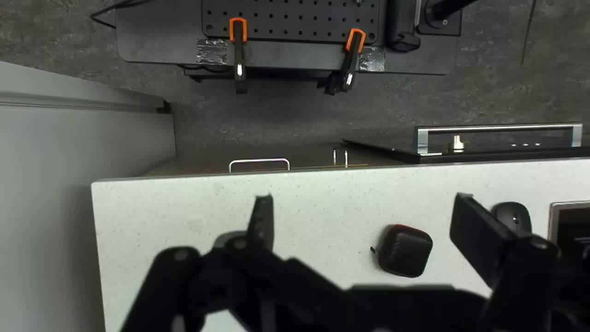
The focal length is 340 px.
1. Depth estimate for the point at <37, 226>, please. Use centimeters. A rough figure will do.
46
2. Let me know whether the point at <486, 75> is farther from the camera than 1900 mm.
no
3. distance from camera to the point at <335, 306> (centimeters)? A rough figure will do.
8
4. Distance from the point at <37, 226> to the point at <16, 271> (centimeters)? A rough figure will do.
6
